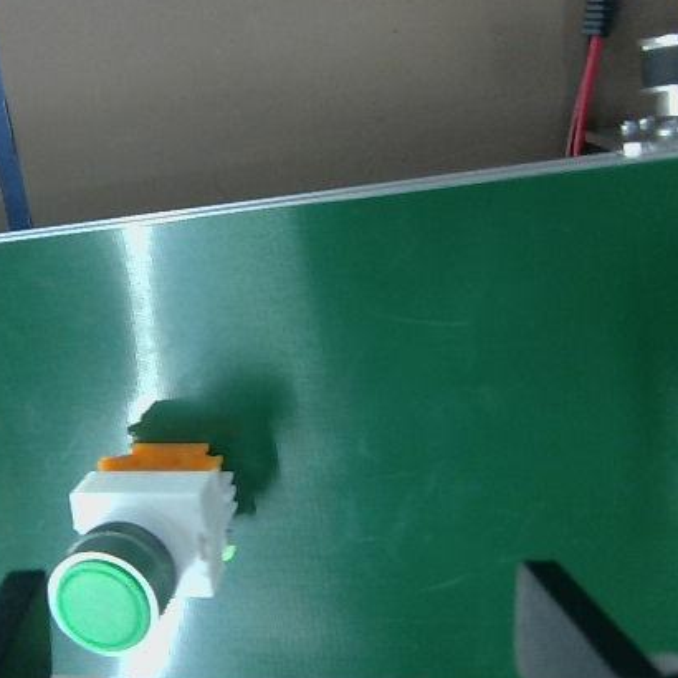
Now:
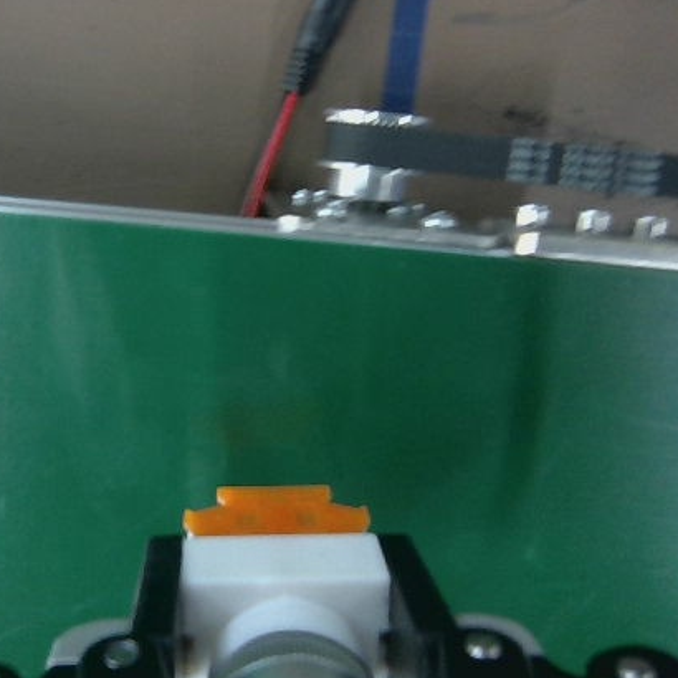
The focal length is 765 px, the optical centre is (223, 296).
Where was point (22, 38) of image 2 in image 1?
[339, 56]
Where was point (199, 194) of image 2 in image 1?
[517, 150]
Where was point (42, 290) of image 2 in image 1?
[417, 251]
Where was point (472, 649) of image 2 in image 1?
on the gripper
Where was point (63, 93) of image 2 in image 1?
[381, 92]
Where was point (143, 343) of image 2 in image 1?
[511, 279]
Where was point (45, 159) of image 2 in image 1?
[374, 152]
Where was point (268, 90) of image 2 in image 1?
[569, 40]
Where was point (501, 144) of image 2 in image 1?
out of view
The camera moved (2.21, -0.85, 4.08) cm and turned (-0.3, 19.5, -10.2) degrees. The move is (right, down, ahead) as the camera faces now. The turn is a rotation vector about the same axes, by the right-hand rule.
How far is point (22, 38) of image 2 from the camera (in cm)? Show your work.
Match in image 1: (339, 56)
Lens distortion: small
Corrected for the turn = (339, 56) rotated by (0.3, -19.5, 10.2) degrees = (119, 53)
Parallax in x = 119 - 22 = 97 px
Pixels from centre = 119 - 223 = -104 px
Depth = (focal length × move right - pixels from centre × move ahead) / parallax = (765 × 2.21 - (-104) × 4.08) / 97 = (1690.65 - (-424.32)) / 97 = 2114.97 / 97 = 21.8 cm
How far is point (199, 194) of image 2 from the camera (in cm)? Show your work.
Match in image 1: (517, 150)
Lens distortion: small
Corrected for the turn = (517, 150) rotated by (0.3, -19.5, 10.2) degrees = (264, 185)
Parallax in x = 264 - 199 = 65 px
Pixels from centre = 264 - 223 = 41 px
Depth = (focal length × move right - pixels from centre × move ahead) / parallax = (765 × 2.21 - 41 × 4.08) / 65 = (1690.65 - 167.28) / 65 = 1523.37 / 65 = 23.4 cm
